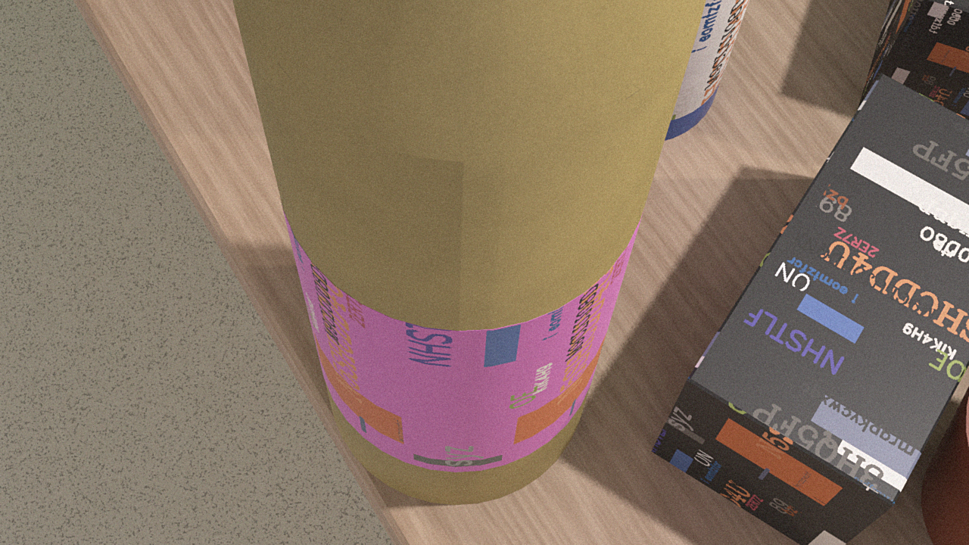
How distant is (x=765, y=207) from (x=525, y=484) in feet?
0.453

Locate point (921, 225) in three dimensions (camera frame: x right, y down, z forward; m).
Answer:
(0.132, -0.014, 0.402)

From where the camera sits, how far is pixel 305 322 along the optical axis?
461mm

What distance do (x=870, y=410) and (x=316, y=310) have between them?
16.0 centimetres

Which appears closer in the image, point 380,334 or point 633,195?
point 633,195

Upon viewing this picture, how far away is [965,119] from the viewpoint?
0.418m

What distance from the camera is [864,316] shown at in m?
0.389

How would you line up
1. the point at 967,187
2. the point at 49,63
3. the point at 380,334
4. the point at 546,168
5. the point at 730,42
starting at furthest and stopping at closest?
the point at 49,63 > the point at 730,42 > the point at 967,187 > the point at 380,334 > the point at 546,168

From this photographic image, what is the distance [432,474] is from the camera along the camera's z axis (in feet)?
1.328

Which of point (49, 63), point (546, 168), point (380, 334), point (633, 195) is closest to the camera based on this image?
point (546, 168)

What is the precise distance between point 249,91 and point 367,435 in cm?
16.4

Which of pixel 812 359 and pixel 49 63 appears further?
pixel 49 63

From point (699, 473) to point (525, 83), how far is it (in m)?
0.247

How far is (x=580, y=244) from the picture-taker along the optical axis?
10.64 inches

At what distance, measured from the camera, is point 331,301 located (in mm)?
312

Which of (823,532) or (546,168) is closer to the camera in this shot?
(546,168)

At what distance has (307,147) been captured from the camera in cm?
24.3

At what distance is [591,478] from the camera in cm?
44.1

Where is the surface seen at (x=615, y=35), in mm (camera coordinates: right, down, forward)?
(22, -39, 219)

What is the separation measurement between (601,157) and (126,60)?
0.314 m

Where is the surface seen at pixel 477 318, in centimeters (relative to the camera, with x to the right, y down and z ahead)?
(-0.2, 1.0, 28.9)

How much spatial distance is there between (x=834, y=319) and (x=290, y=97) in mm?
213

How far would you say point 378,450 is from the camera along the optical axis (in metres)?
0.405
